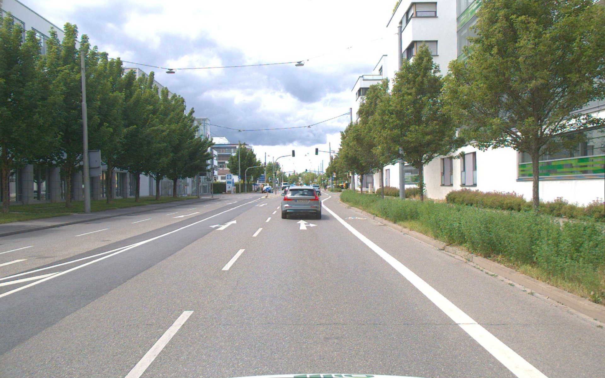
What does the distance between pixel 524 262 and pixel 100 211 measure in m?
30.2

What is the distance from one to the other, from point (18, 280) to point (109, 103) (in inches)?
1135

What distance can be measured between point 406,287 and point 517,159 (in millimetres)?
23918

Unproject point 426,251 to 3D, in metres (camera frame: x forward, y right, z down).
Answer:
(11.56, 2.71, 1.41)

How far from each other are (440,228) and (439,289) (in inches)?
197

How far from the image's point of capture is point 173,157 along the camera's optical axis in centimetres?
5545

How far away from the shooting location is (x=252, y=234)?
15445 millimetres

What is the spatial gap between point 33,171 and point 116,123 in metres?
11.9

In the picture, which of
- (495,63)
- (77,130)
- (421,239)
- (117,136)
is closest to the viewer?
(495,63)

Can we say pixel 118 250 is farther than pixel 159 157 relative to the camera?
No

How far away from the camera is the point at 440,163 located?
44.7 metres

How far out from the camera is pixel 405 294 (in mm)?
7065

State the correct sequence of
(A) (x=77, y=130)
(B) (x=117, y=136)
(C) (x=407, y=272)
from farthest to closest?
(B) (x=117, y=136), (A) (x=77, y=130), (C) (x=407, y=272)

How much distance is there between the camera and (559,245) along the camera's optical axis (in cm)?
788

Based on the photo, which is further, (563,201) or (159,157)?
(159,157)

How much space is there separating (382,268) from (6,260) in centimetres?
860

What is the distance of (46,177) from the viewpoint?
46.7m

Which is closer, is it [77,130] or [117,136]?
[77,130]

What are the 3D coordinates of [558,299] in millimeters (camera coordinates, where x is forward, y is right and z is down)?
(6798, 3359, 1445)

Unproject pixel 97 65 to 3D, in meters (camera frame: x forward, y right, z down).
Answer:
(36.52, -15.10, -8.25)

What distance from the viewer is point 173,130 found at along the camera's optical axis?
5098 cm

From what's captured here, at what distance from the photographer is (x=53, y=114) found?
31459mm

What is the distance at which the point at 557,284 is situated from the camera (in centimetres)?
726
